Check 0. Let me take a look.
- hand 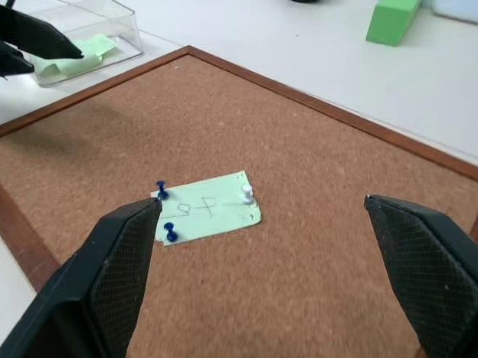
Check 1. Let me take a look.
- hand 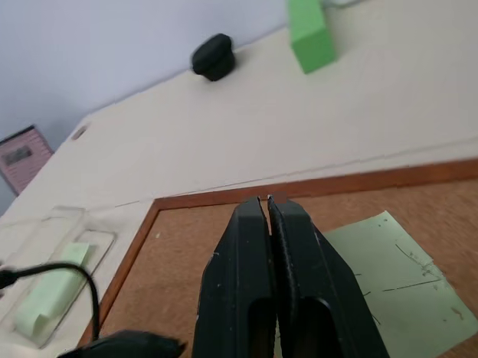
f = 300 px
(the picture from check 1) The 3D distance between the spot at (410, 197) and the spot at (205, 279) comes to 191 millimeters.
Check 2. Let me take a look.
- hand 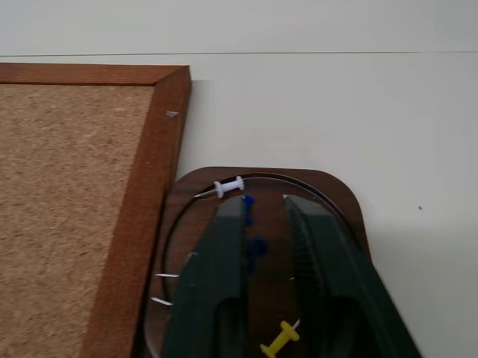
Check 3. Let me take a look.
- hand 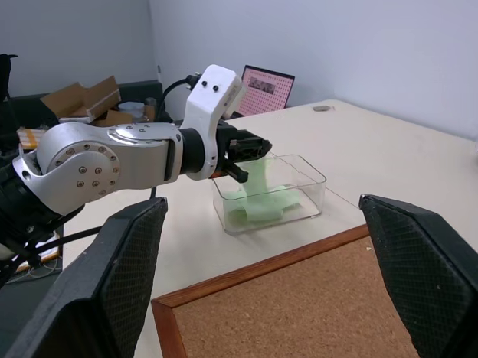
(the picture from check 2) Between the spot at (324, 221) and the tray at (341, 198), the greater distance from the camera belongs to the tray at (341, 198).
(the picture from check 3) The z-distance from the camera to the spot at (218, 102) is 272 millimeters.
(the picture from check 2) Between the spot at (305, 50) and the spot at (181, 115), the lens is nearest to the spot at (181, 115).
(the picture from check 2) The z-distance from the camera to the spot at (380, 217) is 147 millimeters.
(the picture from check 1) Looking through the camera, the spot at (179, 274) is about 269 millimeters away.
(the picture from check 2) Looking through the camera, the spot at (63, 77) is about 190 millimeters away.
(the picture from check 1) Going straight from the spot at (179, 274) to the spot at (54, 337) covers 162 millimeters.
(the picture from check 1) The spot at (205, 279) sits 65 millimeters from the camera.
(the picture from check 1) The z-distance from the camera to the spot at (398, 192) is 216 millimeters.
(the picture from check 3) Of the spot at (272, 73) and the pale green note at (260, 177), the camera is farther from the spot at (272, 73).
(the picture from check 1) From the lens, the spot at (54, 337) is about 303 millimeters away.
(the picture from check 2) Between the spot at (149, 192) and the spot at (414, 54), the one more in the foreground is the spot at (149, 192).
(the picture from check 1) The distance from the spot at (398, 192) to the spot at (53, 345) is 350 millimeters.
